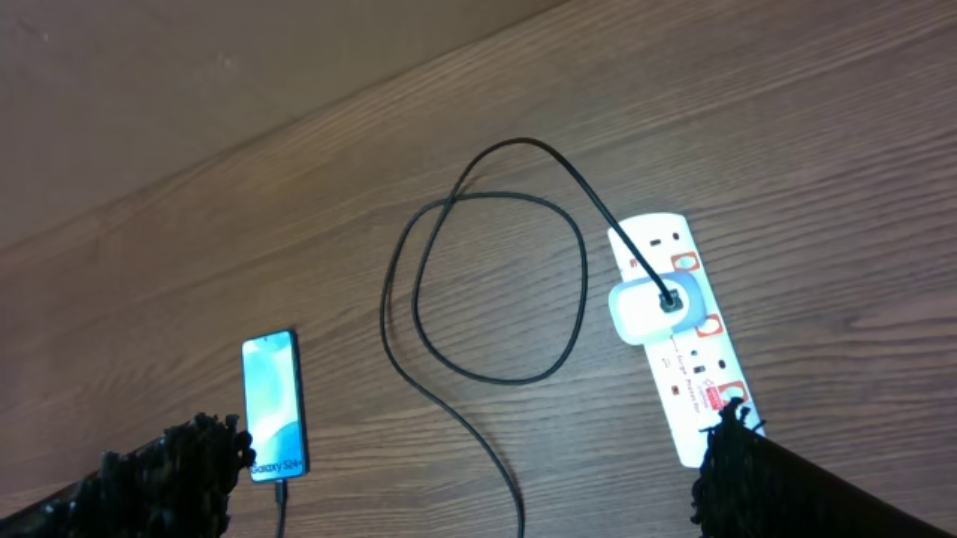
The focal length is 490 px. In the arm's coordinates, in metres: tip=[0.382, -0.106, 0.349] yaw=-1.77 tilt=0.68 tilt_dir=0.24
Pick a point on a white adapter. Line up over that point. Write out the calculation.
White adapter: pixel (682, 336)
Spot straight below the gripper: (607, 377)
Gap right in the picture ≈ 0.062 m
Gap up in the picture ≈ 0.034 m
Picture right, in the arm's axes = (cos(yaw), sin(yaw)) = (cos(-1.77), sin(-1.77)) = (-0.198, -0.980)
Picture up, in the arm's axes = (-sin(yaw), cos(yaw)) = (0.980, -0.198)
Move = gap right × picture right + gap up × picture up = 0.062 × (-0.198, -0.980) + 0.034 × (0.980, -0.198) = (0.021, -0.067) m
Target = tip + move = (0.382, -0.106) + (0.021, -0.067) = (0.403, -0.173) m
Distance to move = √(0.021² + (-0.067)²) = 0.070 m
Lined up already (within 0.02 m)? 0.070 ≥ 0.02, so no
